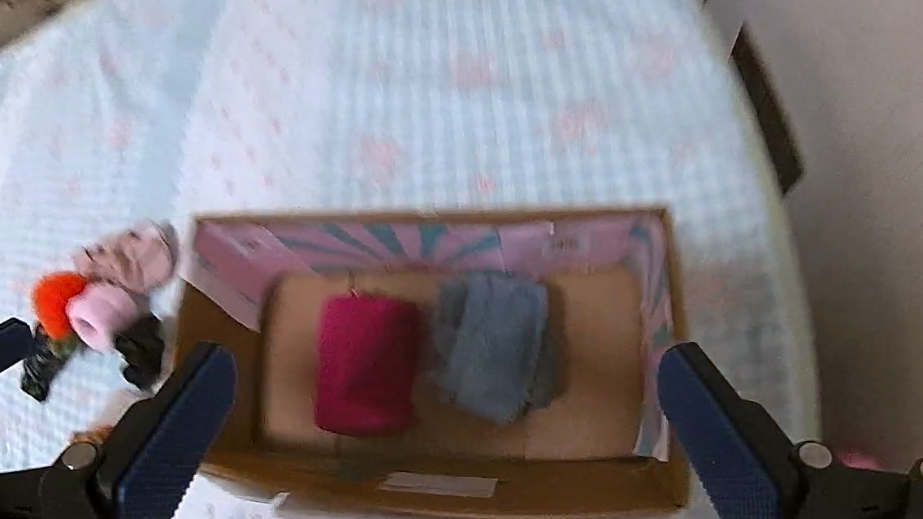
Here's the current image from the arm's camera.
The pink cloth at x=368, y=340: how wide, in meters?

Around 0.064 meters across.

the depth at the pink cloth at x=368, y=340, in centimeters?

Approximately 31.0 centimeters.

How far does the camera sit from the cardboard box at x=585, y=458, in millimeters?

The depth is 289 millimeters.

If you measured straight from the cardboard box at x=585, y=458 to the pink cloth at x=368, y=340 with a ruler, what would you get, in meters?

Around 0.163 meters.

